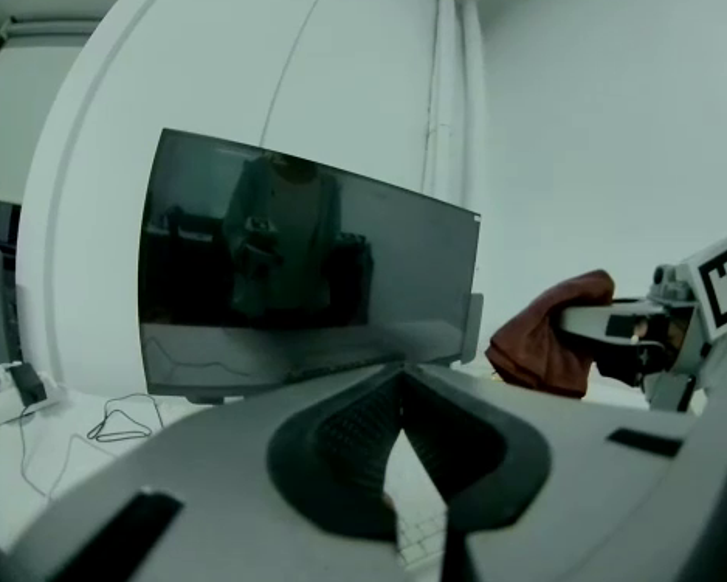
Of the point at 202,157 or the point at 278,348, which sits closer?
the point at 202,157

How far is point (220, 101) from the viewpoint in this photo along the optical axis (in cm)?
42.5

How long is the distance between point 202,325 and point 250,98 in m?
0.54

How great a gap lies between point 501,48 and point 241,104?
1336 millimetres

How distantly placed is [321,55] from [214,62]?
31.2 cm

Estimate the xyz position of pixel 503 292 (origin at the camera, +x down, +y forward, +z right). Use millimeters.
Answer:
(22, 852, 562)

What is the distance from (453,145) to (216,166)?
0.86 m

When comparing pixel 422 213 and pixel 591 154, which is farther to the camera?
pixel 591 154

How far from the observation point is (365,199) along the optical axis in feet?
1.19

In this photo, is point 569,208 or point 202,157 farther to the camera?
point 569,208

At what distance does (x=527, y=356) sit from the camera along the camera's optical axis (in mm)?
175

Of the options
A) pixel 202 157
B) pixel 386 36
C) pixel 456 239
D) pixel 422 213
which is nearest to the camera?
pixel 202 157

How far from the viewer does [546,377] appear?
172mm

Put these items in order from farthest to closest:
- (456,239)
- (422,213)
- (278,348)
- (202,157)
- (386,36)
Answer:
(386,36)
(456,239)
(422,213)
(278,348)
(202,157)

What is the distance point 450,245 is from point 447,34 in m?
1.00

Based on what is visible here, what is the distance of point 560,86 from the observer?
51.3cm

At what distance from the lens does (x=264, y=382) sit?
358mm

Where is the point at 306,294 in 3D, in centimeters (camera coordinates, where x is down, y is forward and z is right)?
(0.6, 35.8, -8.6)

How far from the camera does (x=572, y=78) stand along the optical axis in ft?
1.51

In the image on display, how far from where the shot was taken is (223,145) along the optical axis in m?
0.26

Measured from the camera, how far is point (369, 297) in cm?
40.5

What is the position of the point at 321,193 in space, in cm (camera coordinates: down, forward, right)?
(-14.4, 33.2, -6.6)

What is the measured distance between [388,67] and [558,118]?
70.3cm
